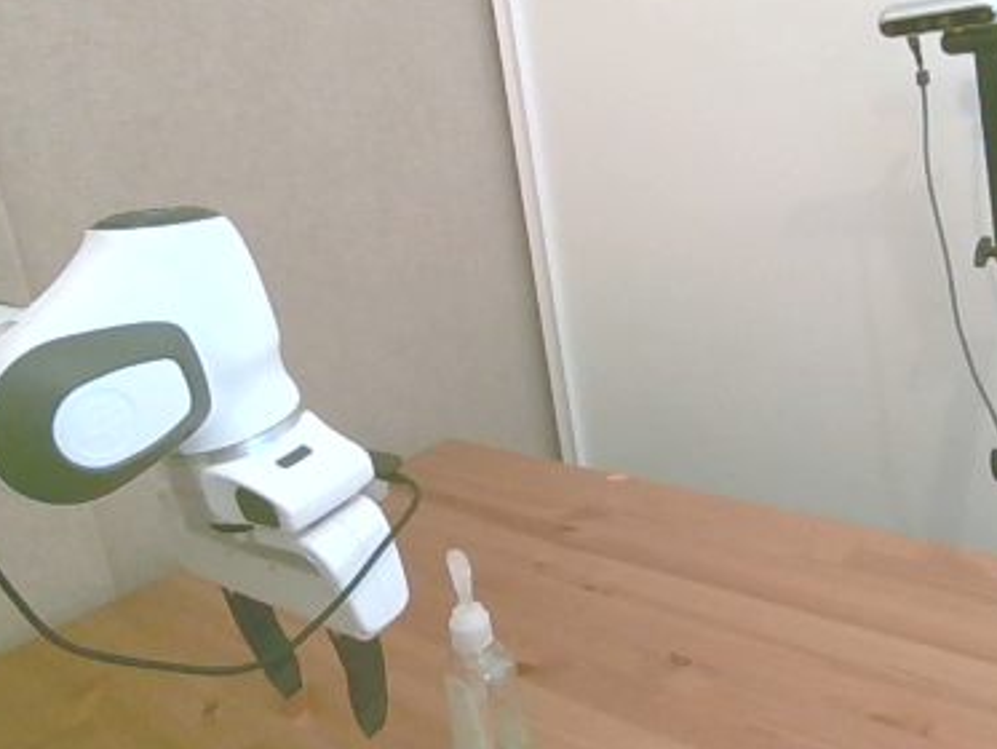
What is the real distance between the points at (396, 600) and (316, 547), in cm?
6.2
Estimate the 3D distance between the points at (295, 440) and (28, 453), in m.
0.15
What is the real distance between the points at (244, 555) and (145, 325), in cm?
18.4
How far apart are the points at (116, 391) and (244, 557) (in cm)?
17.7
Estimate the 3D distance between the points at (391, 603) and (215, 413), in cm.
14.8
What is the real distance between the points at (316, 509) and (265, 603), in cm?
16.8
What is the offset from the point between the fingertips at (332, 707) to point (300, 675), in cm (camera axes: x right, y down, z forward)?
-2.9, -1.3, 2.7
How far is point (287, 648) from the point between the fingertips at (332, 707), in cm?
5.2
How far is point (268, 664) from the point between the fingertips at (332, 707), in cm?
5.3
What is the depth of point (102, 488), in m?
0.53
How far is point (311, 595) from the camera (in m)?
0.63
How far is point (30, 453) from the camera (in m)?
0.50
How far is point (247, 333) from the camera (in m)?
0.59
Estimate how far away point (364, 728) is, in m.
0.67
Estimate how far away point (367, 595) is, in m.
0.60
